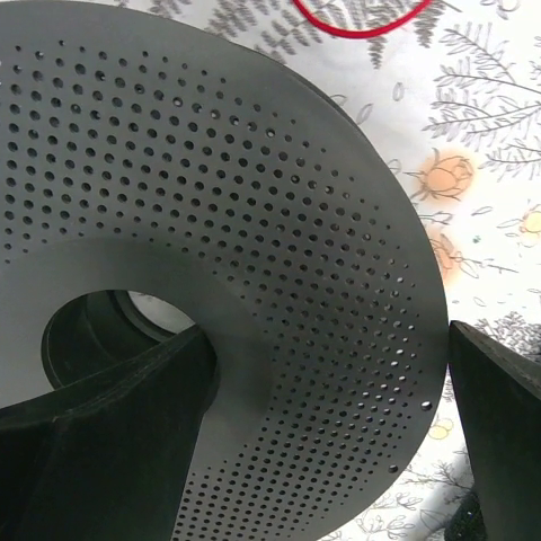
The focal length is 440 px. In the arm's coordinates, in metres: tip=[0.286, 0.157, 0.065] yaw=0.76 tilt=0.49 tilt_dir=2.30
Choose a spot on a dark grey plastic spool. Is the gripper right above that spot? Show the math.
Dark grey plastic spool: at (156, 160)
Spot straight below the gripper: (331, 332)
Error right in the image ~ -0.044 m
Error up in the image ~ 0.058 m
Image right, in the arm's axes = (cos(yaw), sin(yaw)) = (cos(0.76), sin(0.76)) = (0.725, 0.689)
Image up, in the arm's axes = (-sin(yaw), cos(yaw)) = (-0.689, 0.725)
Move = error right * image right + error up * image up = -0.044 * (0.725, 0.689) + 0.058 * (-0.689, 0.725) = (-0.072, 0.012) m
Target = tip + move = (0.286, 0.157) + (-0.072, 0.012) = (0.214, 0.169) m
Length of the move = sqrt((-0.072)**2 + 0.012**2) = 0.073 m
Lined up (within 0.02 m)? 0.073 >= 0.02, so no
